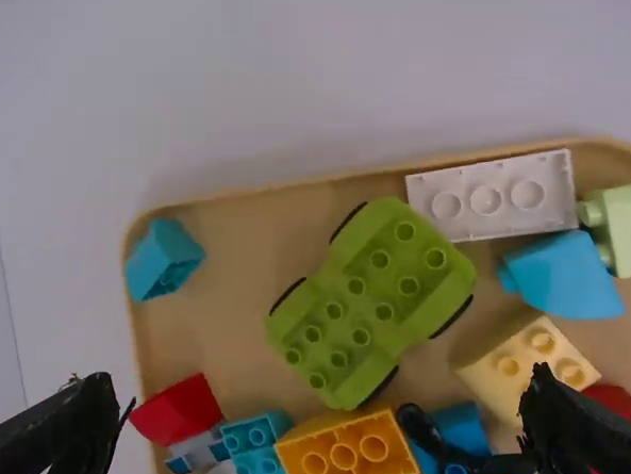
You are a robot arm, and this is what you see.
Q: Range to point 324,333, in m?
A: 0.192 m
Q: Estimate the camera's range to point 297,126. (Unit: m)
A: 0.219 m
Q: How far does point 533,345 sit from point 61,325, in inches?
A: 11.7 in
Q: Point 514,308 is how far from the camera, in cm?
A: 18.7 cm
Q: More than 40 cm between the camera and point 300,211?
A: Nope
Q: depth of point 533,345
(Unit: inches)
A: 6.5 in
